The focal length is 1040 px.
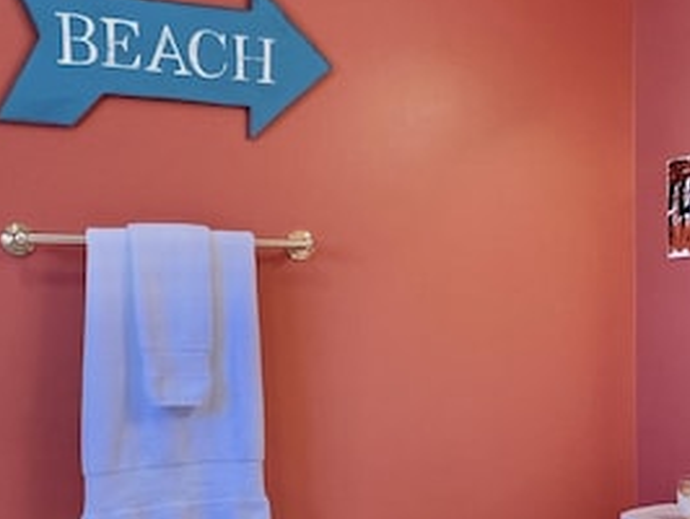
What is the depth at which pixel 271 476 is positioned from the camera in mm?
2401

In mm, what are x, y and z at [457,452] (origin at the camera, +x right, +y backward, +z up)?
(278, -2530, -475)

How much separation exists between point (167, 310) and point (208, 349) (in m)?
0.11

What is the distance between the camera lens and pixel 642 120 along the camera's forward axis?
266 centimetres

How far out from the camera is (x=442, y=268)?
2.53 m

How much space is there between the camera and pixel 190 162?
2384 mm

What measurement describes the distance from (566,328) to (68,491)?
123cm

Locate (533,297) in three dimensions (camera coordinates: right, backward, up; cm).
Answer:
(48, -260, -9)

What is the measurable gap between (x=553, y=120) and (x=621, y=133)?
0.20 m

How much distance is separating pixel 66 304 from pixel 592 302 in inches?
49.7

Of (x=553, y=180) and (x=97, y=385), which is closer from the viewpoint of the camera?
(x=97, y=385)

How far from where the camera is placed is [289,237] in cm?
241

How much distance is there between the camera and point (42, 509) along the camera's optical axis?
7.45ft

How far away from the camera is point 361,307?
2.47 metres

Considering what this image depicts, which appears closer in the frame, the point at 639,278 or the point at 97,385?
the point at 97,385

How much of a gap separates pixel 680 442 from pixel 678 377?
16 cm

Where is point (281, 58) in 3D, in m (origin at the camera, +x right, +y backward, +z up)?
(-0.13, -2.42, 0.45)

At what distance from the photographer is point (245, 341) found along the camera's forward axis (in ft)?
7.45

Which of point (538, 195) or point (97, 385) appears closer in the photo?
point (97, 385)

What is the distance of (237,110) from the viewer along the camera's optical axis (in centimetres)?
241

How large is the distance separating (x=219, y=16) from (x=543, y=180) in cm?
87
